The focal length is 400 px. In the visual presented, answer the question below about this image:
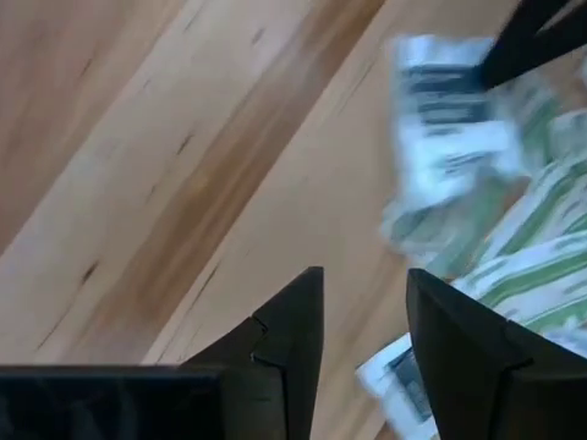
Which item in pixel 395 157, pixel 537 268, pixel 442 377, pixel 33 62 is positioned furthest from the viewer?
pixel 537 268

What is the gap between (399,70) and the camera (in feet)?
0.412

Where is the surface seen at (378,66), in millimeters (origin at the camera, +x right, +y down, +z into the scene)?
(27, -49, 124)

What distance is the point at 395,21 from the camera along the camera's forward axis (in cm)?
12.3

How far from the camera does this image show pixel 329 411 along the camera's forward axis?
13.6 cm

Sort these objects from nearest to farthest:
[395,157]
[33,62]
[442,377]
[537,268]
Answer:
[442,377] < [33,62] < [395,157] < [537,268]

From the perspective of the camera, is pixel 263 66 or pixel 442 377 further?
pixel 263 66

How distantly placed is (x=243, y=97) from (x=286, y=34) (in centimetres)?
2.2

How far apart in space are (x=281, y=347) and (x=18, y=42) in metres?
0.096

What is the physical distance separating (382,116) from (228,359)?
0.094m

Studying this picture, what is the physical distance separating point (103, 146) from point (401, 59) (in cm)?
9.2

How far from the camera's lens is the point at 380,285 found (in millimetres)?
135

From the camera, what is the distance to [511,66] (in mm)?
121

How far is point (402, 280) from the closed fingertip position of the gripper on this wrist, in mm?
34

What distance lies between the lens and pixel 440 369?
0.078m

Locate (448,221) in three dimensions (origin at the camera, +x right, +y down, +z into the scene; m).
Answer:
(0.055, 0.001, 0.137)

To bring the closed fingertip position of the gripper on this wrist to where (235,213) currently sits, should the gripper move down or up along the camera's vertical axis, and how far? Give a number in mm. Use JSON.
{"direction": "up", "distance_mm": 22}

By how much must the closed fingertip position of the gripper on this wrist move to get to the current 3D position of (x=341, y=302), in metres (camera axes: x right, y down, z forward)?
(-0.004, 0.008, 0.024)

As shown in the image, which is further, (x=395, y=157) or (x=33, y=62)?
(x=395, y=157)

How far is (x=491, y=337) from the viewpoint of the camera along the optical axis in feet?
0.209

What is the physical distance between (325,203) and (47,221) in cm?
7.6

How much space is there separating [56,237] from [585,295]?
0.634 feet

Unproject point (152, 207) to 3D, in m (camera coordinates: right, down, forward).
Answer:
(-0.038, -0.004, 0.112)

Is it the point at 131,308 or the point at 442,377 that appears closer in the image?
the point at 442,377

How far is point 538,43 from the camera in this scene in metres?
0.113

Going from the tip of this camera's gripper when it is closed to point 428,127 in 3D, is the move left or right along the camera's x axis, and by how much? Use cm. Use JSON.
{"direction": "right", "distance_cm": 2.5}

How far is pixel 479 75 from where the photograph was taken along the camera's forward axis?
0.432ft
